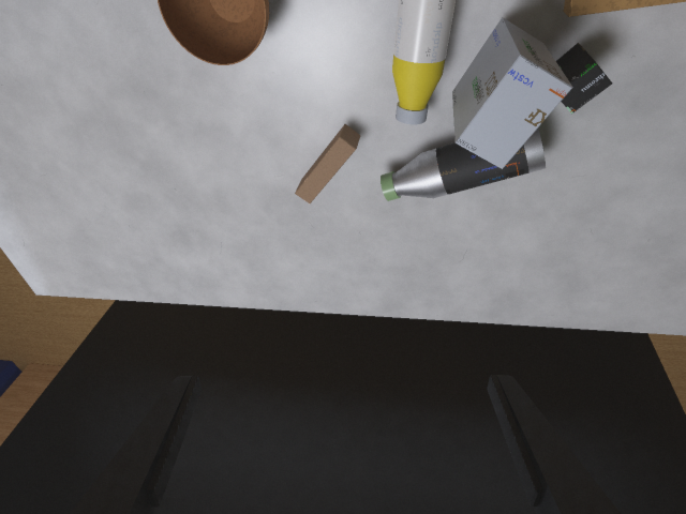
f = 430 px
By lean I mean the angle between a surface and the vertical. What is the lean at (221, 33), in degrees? 41
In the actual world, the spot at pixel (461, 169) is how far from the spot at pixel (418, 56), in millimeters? 114
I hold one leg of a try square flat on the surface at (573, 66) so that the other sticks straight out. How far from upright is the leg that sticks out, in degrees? 90
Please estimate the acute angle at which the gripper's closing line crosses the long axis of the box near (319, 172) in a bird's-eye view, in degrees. 54
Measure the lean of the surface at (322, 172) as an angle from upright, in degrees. 89
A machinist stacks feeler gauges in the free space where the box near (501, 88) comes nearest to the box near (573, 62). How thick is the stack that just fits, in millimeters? 16
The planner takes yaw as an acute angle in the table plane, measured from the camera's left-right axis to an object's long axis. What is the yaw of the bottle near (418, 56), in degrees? 88
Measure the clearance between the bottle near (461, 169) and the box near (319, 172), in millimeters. 41
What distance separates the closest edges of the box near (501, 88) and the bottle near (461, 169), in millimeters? 9
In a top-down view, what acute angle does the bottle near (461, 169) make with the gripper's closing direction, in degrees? 24
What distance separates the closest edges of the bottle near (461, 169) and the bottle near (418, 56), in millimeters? 34
